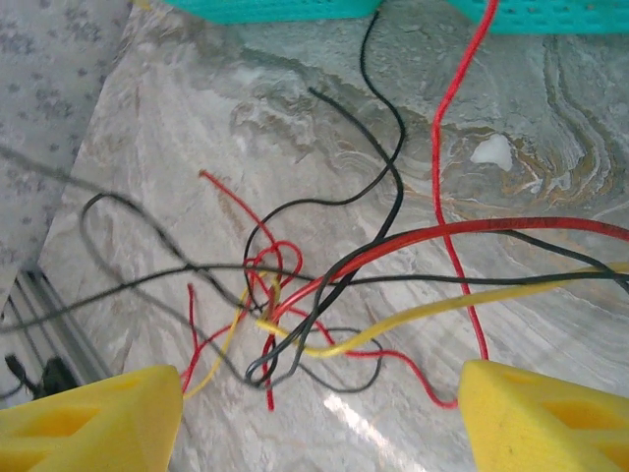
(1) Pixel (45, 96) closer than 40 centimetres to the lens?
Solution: no
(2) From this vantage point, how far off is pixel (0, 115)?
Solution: Pixel (0, 115) sits 49.9 centimetres from the camera.
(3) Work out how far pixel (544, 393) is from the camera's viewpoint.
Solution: The depth of pixel (544, 393) is 7.2 centimetres.
